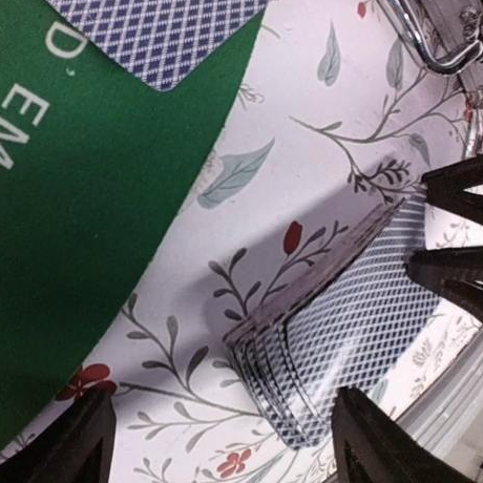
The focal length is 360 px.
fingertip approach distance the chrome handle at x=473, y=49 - 3.8 in.
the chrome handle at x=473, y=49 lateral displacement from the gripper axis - 4.9 in to the right.
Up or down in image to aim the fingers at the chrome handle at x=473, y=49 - Up.
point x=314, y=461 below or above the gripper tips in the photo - Below.
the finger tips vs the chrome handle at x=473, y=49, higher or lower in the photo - Lower.
